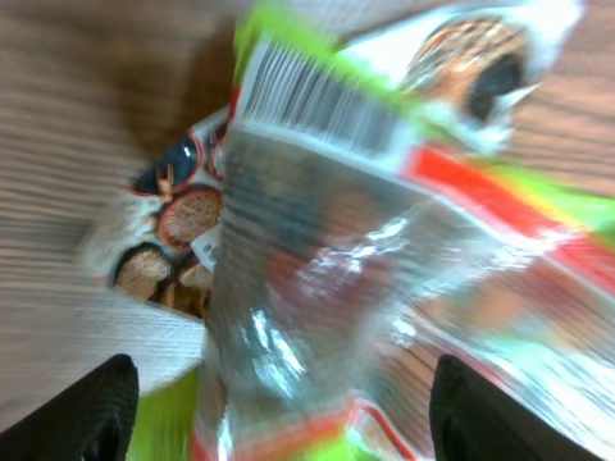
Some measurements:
(1) My fingers vs the food packet at (546,287): how far apart, left to right in centimeters?
Solution: Right 13.5 cm.
(2) Let me know the depth of the food packet at (546,287). (Unit: centimeters)
Solution: About 20.7 cm.
